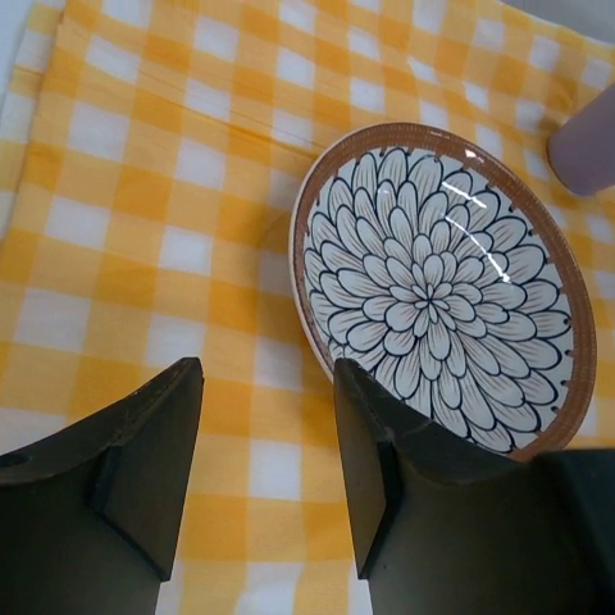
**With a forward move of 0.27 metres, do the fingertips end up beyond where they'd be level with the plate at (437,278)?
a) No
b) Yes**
b

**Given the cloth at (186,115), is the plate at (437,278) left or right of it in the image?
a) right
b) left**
a

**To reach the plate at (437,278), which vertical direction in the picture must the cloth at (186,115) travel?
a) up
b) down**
b

